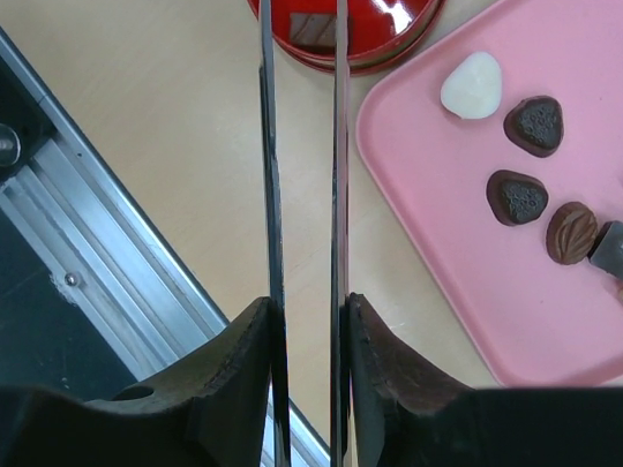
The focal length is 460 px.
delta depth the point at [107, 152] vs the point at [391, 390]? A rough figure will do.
10 inches

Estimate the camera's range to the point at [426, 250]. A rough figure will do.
11 inches

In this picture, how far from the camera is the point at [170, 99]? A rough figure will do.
12 inches

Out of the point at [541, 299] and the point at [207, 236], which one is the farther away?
the point at [207, 236]

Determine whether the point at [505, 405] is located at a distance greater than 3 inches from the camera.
no

